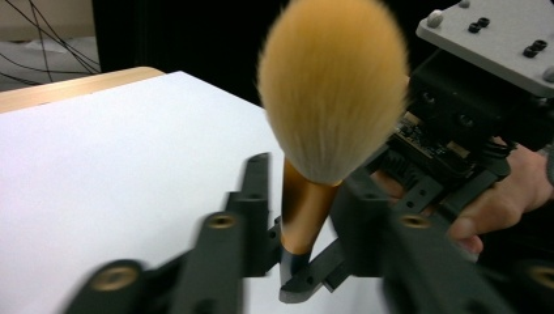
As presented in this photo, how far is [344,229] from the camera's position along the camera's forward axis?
0.085 meters

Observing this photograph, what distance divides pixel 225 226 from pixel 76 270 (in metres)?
0.225

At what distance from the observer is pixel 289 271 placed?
0.112 meters

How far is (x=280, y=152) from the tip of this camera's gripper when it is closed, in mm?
322

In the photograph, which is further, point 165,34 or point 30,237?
point 165,34

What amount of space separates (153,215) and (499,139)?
0.928ft

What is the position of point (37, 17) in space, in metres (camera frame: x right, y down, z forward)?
(-1.090, -0.635, 1.281)

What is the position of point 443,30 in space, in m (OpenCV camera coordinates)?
(0.066, -0.050, 0.112)

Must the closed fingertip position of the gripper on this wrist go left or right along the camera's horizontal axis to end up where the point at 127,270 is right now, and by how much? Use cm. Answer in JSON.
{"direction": "left", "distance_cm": 3.9}

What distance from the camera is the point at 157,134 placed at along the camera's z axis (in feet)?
1.304

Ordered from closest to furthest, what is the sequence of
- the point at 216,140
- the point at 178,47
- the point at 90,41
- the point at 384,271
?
the point at 384,271
the point at 216,140
the point at 178,47
the point at 90,41

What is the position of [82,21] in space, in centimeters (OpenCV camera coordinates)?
(-99.0, -69.2, 143.5)

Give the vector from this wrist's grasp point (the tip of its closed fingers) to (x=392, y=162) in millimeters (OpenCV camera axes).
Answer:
(55, -4, 45)

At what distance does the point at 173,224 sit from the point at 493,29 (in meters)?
0.279

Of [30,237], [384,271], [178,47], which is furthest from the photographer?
[178,47]

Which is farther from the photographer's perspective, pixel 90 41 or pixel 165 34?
pixel 90 41

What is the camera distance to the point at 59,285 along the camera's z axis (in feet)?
0.688

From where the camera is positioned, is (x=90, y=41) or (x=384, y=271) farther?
(x=90, y=41)

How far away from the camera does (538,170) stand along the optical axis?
0.161 metres

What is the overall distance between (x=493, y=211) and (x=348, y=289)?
170mm

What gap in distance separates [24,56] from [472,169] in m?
2.316

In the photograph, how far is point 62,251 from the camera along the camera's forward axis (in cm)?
23.1

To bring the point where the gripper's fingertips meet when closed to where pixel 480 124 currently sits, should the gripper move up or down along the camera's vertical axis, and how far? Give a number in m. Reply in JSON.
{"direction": "up", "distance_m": 0.021}

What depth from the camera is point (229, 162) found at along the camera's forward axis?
15.12 inches

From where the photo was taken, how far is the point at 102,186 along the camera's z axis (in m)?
0.297

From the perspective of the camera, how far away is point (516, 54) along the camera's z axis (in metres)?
0.103

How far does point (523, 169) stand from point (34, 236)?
35.2 cm
